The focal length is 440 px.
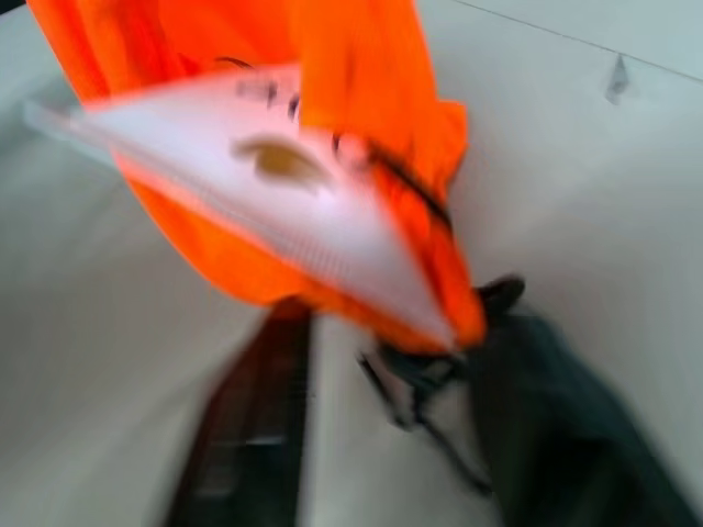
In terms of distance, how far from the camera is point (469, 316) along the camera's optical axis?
71mm

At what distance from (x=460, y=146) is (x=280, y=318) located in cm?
13.1

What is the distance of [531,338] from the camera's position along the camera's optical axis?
0.232 ft

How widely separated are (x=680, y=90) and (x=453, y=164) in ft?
0.332

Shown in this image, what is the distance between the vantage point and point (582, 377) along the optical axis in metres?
0.068

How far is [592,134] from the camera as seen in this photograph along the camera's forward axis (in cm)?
17.2

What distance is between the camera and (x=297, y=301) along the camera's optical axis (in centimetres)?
7.5

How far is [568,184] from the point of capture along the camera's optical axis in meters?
0.159

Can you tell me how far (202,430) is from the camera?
0.204ft

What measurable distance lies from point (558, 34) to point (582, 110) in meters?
0.063

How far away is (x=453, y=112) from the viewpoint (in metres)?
0.184

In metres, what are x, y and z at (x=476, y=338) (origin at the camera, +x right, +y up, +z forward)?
(0.021, -0.012, 0.069)

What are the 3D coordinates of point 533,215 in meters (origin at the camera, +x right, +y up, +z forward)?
(0.066, 0.017, 0.153)

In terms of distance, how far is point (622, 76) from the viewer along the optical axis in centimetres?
18.8

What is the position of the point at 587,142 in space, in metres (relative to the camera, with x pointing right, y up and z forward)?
(0.095, 0.048, 0.170)
